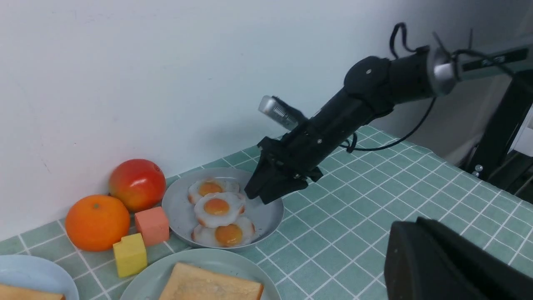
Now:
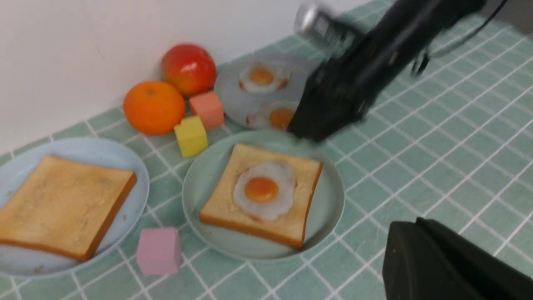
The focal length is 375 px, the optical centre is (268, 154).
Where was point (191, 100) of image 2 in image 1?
[137, 215]
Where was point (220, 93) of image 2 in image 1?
[168, 207]
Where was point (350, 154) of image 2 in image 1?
[290, 274]
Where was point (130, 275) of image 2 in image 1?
out of view
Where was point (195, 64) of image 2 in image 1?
[145, 178]
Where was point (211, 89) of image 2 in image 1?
[159, 203]
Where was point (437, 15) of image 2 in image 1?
moved
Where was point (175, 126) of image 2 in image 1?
[115, 243]
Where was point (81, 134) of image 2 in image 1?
[13, 250]
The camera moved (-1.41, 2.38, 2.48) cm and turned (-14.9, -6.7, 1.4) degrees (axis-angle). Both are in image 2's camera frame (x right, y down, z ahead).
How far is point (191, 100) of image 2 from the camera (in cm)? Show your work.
Match in image 1: (137, 215)
Lens distortion: small
Without the rotation = (137, 215) rotated by (14.9, 6.7, -1.4) degrees = (186, 119)
Shift in y = 119 - 100 = 19 px
Pixels from centre = 119 - 154 = -35 px
Depth = (focal length * move down - pixels from centre * move ahead) / shift = (375 * 2.38 - (-35) * 2.48) / 19 = (892.5 - (-86.8)) / 19 = 979.3 / 19 = 51.5 cm
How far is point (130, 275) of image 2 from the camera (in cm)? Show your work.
Match in image 1: out of view, so can't triangulate
Estimated depth: about 37.5 cm
